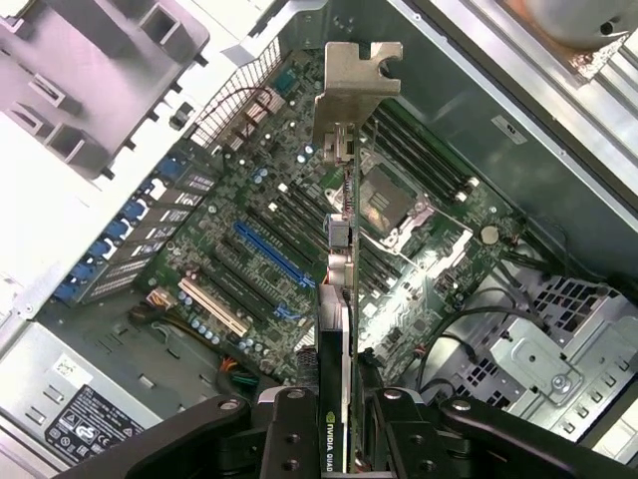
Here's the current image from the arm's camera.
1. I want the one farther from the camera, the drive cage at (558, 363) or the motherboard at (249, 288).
Probably the motherboard.
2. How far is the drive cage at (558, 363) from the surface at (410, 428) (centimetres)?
Estimated: 33.2 cm.
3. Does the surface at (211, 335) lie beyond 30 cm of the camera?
Yes
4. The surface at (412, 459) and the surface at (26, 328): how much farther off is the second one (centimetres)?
19.1 cm more distance.
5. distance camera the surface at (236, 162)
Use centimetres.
40.6 cm from the camera.
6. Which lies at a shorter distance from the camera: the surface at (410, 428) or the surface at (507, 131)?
The surface at (410, 428) is closer to the camera.
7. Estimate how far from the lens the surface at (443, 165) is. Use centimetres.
41.6 cm from the camera.
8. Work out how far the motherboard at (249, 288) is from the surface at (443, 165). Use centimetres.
It's about 24.3 cm.
